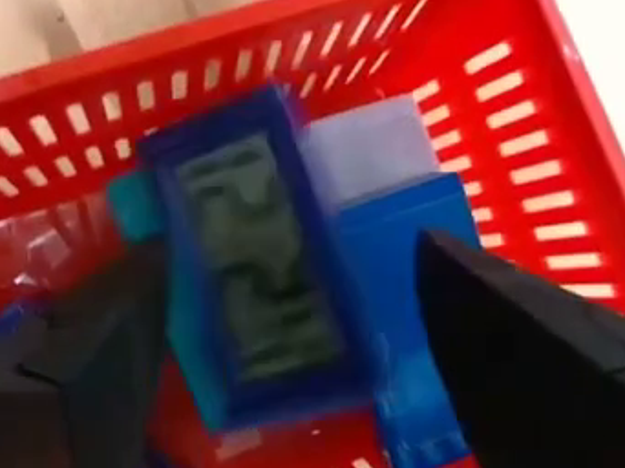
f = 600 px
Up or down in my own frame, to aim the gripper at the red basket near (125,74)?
It's up.

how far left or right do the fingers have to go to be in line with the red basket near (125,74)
Estimate: 33 millimetres to the left.

